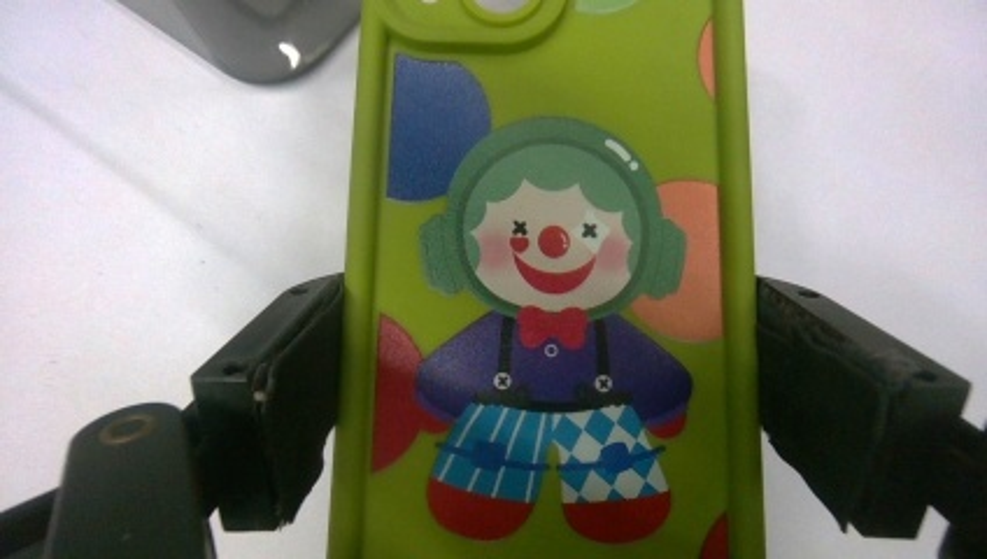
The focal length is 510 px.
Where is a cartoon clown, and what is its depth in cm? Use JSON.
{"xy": [552, 385], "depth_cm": 8.0}
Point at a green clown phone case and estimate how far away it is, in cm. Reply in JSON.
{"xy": [545, 432], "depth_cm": 8.0}
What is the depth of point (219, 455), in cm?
6.1
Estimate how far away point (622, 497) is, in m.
0.078
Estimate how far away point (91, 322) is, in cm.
13.0
